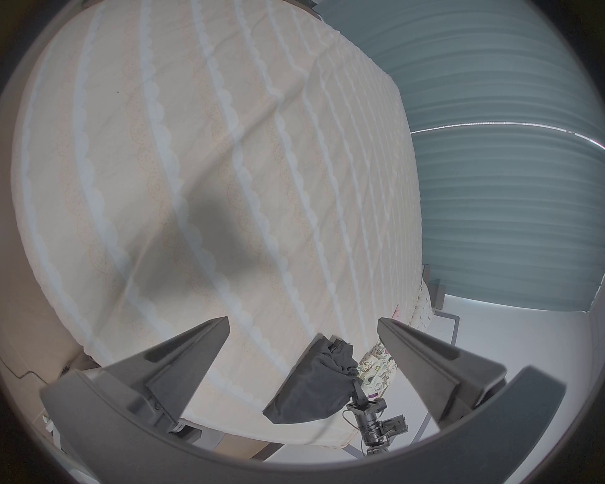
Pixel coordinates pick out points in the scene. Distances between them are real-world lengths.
What's the distance between the point at (258, 322) and the point at (220, 117)?
Answer:
242 millimetres
Distance of the point at (349, 261) from the lens?
Answer:
329 millimetres
Find the depth of the point at (220, 117).
Answer:
134 millimetres
Is the camera closer to the point at (362, 360) than to the point at (224, 114)? Return a boolean.
Answer:
false
Depth estimate for the point at (258, 322), please.
Answer:
193 millimetres
